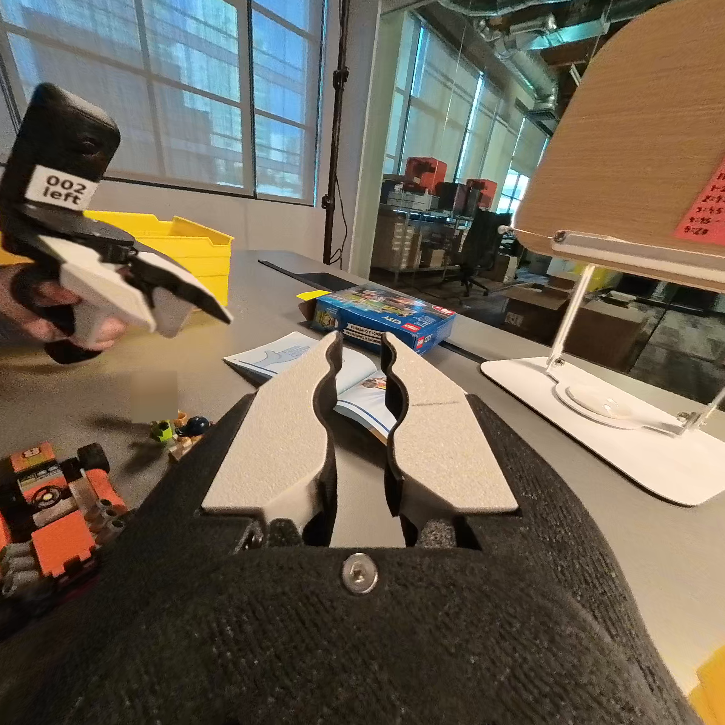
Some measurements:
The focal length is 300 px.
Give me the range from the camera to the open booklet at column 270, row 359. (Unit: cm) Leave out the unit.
32
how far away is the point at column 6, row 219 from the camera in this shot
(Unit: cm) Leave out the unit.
20
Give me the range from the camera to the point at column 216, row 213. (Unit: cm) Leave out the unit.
277
